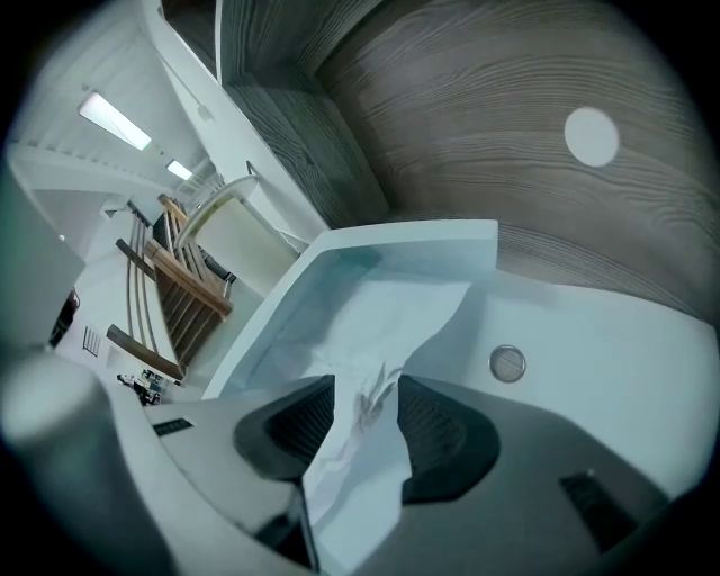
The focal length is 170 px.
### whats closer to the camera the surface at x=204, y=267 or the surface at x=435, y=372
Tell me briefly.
The surface at x=435, y=372, it seems.

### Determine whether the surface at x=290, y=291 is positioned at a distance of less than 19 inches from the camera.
yep

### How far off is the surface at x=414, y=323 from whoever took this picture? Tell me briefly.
About 5.4 inches.

